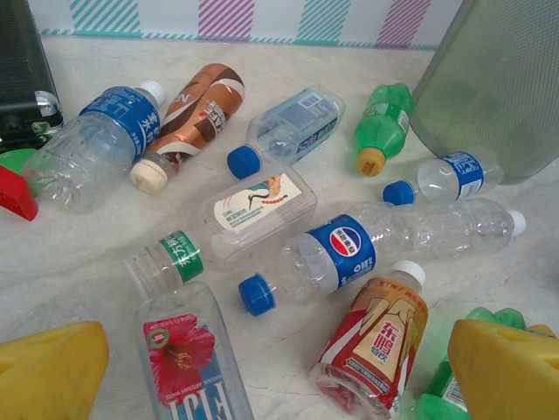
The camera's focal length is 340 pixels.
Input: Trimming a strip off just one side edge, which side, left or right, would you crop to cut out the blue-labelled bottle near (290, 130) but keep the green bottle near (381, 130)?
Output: left
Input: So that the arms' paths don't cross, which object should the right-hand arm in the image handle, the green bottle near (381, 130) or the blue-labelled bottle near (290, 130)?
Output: the green bottle
